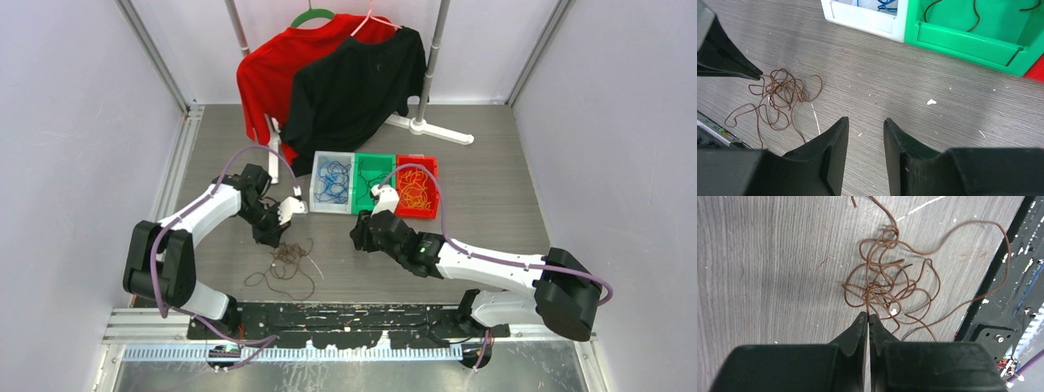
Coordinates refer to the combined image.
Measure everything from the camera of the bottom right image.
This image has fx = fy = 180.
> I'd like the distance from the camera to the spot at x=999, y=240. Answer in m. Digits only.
0.194
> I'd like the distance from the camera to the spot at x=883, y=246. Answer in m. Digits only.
0.167
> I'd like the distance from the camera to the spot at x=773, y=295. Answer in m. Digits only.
0.161
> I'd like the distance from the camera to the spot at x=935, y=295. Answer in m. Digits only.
0.202
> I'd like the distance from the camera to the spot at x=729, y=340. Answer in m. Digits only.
0.169
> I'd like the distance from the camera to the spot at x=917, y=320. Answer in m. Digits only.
0.212
